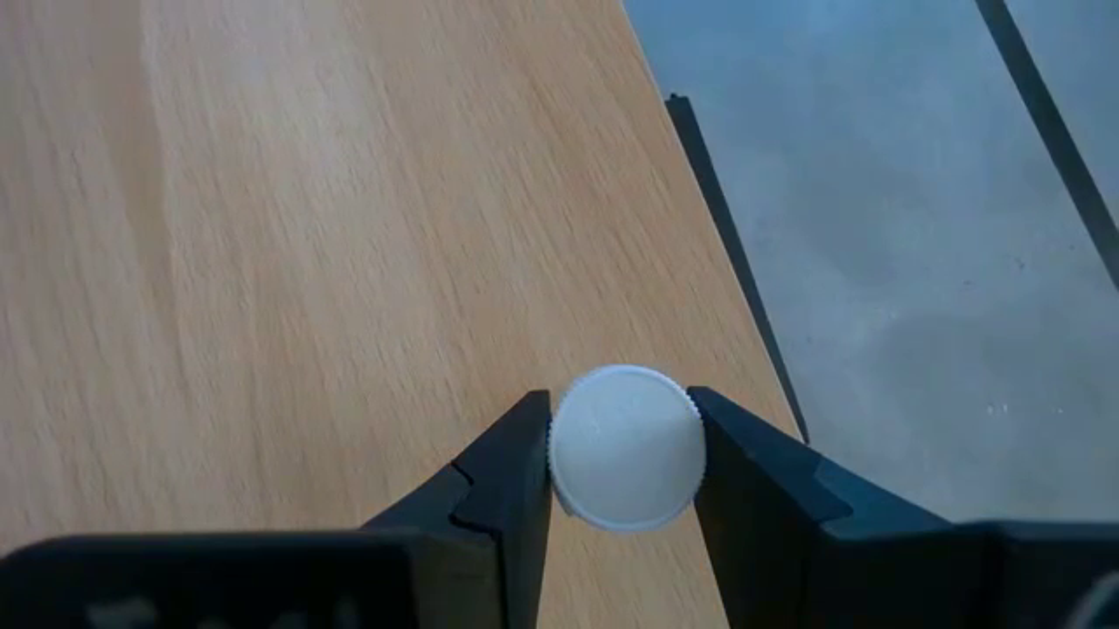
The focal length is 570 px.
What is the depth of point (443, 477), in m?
0.07
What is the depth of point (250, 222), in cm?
14.6
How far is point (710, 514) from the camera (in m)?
0.09
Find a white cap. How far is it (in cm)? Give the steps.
Position in the image: (626, 448)
Edges: (626, 366), (626, 530)
Apparent size = 530 - 366 = 164 px
Real size ≈ 2.6 cm
Depth = focal length · real size / apparent size = 570 · 2.6 / 164 = 9.0 cm
